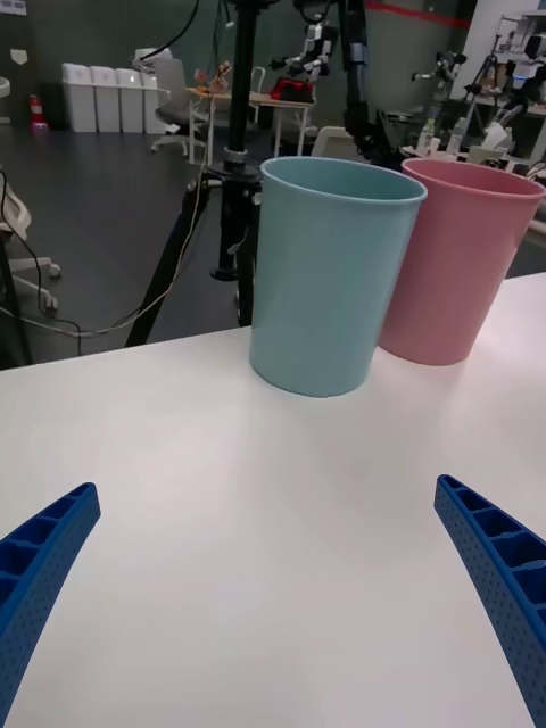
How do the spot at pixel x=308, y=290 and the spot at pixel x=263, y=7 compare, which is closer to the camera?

The spot at pixel x=308, y=290.

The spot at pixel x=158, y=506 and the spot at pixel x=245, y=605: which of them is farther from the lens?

The spot at pixel x=158, y=506.

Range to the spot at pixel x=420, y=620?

About 0.298 metres.

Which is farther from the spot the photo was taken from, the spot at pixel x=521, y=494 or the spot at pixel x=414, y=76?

The spot at pixel x=414, y=76.

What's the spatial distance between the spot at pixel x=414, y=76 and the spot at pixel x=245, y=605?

About 8.414 metres.

